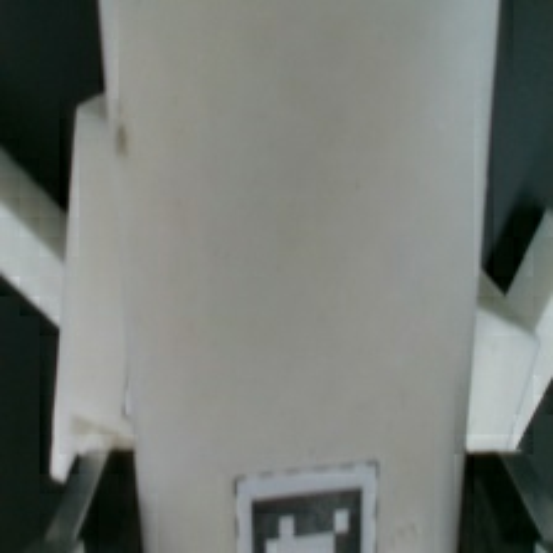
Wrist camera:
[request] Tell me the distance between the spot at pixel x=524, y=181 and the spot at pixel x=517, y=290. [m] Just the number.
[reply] 0.035
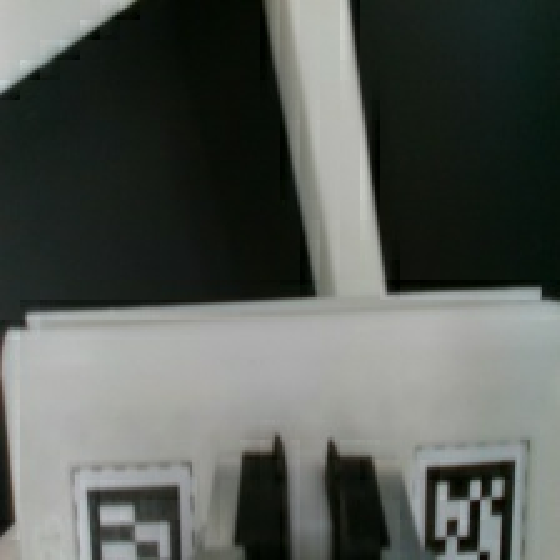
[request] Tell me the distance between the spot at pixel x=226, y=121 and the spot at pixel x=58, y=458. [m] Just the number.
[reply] 0.090
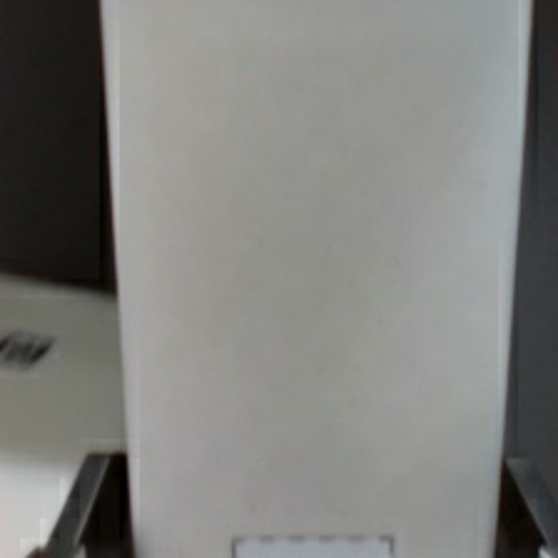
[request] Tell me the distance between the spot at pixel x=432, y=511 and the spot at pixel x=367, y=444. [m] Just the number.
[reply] 0.014
